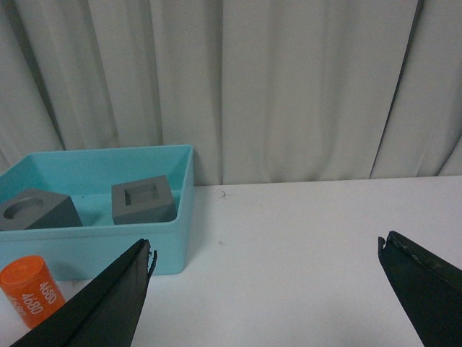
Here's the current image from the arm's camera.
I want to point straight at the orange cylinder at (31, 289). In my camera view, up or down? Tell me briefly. Down.
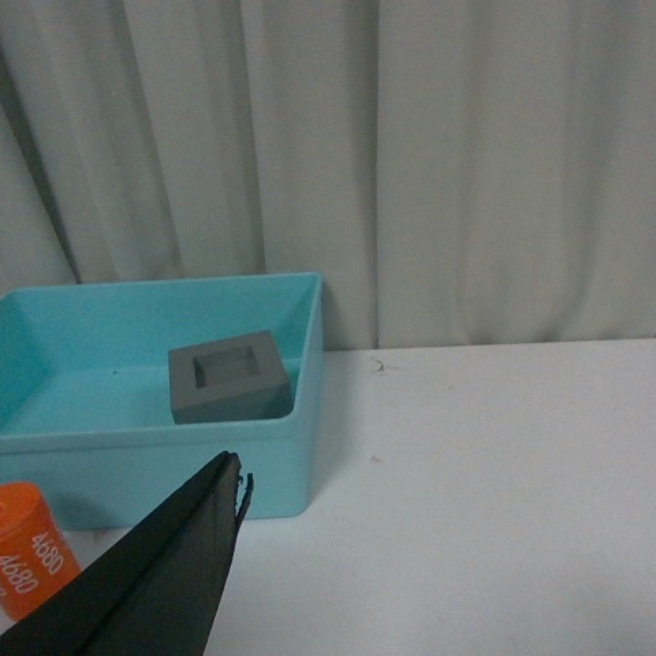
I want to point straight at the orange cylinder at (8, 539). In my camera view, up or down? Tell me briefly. Down.
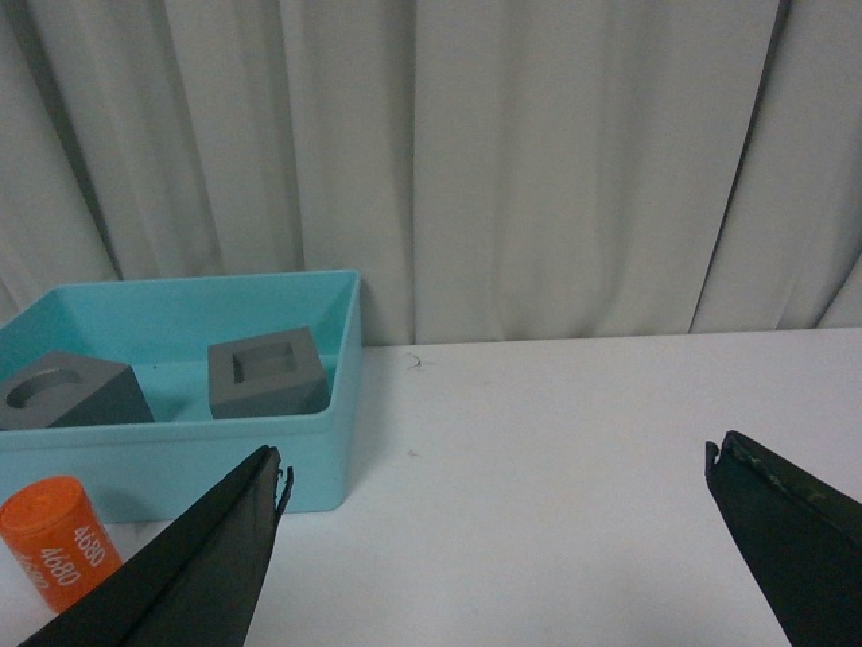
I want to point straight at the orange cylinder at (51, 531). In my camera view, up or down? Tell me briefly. Down.
